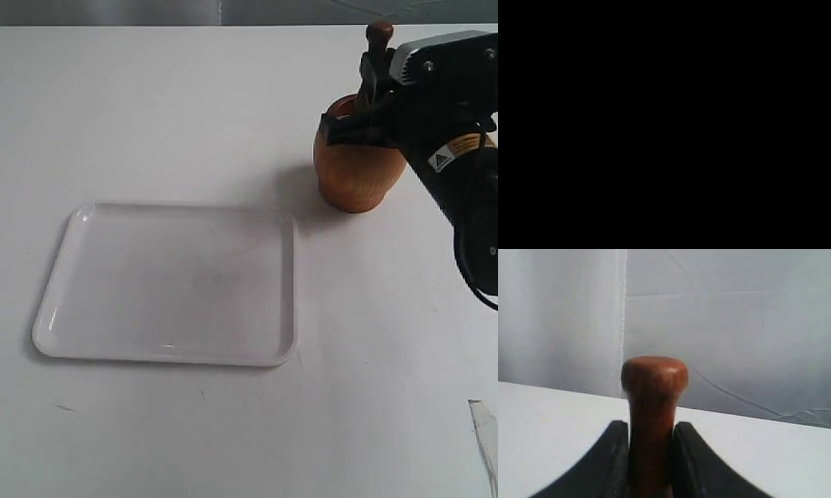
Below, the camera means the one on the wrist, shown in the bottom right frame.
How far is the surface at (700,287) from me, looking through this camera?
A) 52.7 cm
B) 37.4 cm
A
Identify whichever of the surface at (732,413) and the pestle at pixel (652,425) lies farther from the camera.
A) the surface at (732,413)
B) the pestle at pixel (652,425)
A
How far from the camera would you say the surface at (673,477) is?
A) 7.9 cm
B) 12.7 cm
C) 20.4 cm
A
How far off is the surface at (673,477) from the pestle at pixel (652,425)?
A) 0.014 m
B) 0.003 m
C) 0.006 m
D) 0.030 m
D
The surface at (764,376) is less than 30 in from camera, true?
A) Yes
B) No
A
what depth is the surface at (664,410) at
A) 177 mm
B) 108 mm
B
